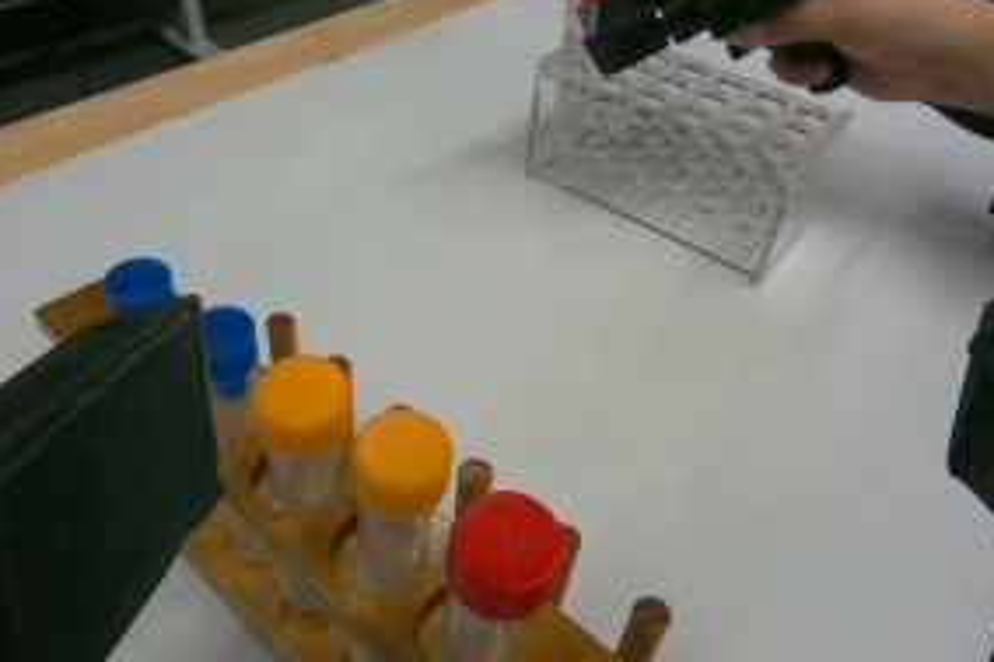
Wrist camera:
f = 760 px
[request] For a narrow frame that holds only half the photo, right or left, which half should go in so the blue cap at pixel (229, 323) is included? Format: JSON
[reply] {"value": "left"}
[request] To narrow the gap between the blue cap at pixel (229, 323) and the red cap at pixel (502, 558) by nudging only the red cap at pixel (502, 558), which side of the red cap at pixel (502, 558) do you touch, right or left, in the camera's view? Format: JSON
[reply] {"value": "right"}
[request] Which of the blue cap at pixel (229, 323) or the red cap at pixel (502, 558) would a wiper moving downward from the image's top border reach sooner? Format: JSON
[reply] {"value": "the blue cap"}
